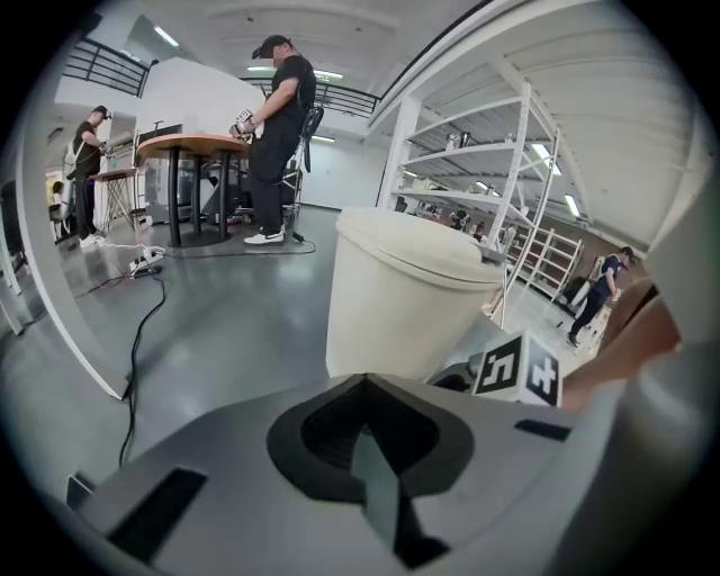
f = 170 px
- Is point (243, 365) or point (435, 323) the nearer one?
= point (435, 323)
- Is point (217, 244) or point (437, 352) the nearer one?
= point (437, 352)
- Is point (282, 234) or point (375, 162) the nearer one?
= point (282, 234)
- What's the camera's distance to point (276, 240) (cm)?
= 122.8
